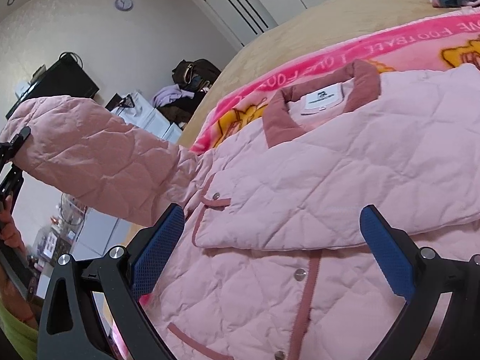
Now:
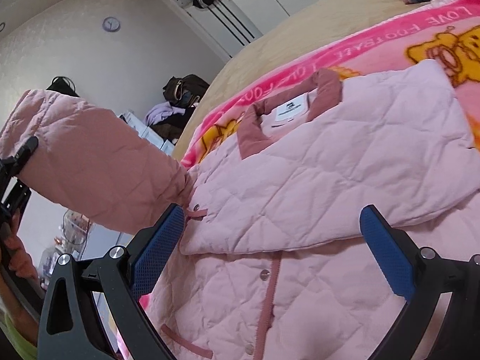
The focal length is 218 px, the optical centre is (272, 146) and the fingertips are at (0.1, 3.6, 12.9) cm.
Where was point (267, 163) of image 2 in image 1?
[305, 152]
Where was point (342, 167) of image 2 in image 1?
[394, 161]
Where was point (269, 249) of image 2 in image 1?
[310, 247]
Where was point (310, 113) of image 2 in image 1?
[347, 104]
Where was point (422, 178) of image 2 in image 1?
[473, 178]
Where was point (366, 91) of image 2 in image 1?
[410, 87]
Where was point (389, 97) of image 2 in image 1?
[437, 95]
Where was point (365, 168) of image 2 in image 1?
[419, 164]
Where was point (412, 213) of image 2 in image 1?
[465, 212]
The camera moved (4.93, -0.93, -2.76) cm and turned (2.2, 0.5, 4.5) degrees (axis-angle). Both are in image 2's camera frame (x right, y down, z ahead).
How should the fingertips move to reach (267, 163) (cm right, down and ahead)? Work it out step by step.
Match in image 1: (305, 152)
Lens distortion: small
With the camera's turn undone = (305, 152) rotated by (-2.2, -0.5, -4.5) degrees = (304, 158)
Disparity in x = 304 - 267 = 37 px
Pixels from centre = 304 - 272 = 32 px
Depth = (focal length * move right - pixels from centre * move ahead) / disparity = (218 * 4.93 - 32 * (-2.76)) / 37 = (1074.74 - (-88.32)) / 37 = 1163.06 / 37 = 31.4 cm
Right of the camera = (x - centre x) * depth / focal length = (267 - 272) * 31.4 / 218 = -0.7 cm
Down from the camera = (y - centre y) * depth / focal length = (163 - 146) * 31.4 / 218 = 2.4 cm
Offset = (right, down, depth) - fingertips = (-0.7, 2.4, 31.4) - (0.1, 3.6, 12.9) = (-0.8, -1.2, 18.5) cm
If I closed now, would that point be between the fingertips? no
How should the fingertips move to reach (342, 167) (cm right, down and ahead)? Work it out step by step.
Match in image 1: (394, 161)
Lens distortion: too large to triangulate
Depth ~ 22.8 cm
Right of the camera ~ 7.6 cm
Down from the camera ~ 2.3 cm
Offset = (right, down, depth) - fingertips = (7.6, 2.3, 22.8) - (0.1, 3.6, 12.9) = (7.5, -1.3, 9.9) cm
If I closed now, would that point be between the fingertips? no
